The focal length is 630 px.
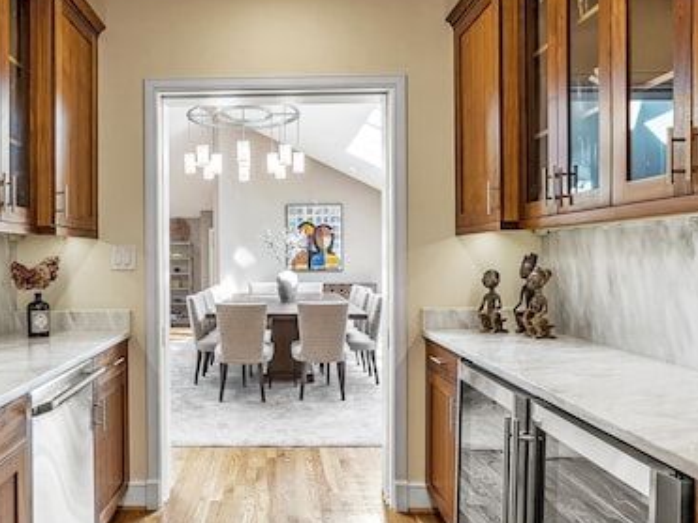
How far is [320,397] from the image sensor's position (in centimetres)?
568

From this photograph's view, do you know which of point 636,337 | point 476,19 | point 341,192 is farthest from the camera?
point 341,192

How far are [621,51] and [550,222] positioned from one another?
0.69 metres

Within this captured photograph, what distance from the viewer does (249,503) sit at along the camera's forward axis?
3251 mm

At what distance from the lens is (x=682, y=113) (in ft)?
5.64

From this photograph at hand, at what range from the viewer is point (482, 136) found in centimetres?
296

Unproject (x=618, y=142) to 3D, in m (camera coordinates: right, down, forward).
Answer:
(0.79, -0.36, 2.04)

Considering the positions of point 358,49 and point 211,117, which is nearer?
point 358,49

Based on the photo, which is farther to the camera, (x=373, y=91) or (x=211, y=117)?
(x=211, y=117)

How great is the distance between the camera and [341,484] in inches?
141

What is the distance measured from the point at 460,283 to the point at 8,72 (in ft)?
7.44

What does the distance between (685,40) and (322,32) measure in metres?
1.88

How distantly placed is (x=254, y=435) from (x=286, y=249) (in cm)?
644

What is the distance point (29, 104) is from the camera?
2.44m

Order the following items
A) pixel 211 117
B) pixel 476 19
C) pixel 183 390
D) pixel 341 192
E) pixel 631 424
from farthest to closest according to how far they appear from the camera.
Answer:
1. pixel 341 192
2. pixel 211 117
3. pixel 183 390
4. pixel 476 19
5. pixel 631 424

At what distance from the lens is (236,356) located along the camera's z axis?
17.9 feet

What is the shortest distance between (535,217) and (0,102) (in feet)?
6.86

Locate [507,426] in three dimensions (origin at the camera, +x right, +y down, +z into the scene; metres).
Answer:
(0.49, 0.52, 2.11)

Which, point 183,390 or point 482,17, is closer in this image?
point 482,17

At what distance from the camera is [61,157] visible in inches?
102

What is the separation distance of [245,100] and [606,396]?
7.47 ft

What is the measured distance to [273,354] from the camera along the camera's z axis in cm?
627

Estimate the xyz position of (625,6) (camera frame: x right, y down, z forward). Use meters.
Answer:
(0.80, -0.76, 2.01)
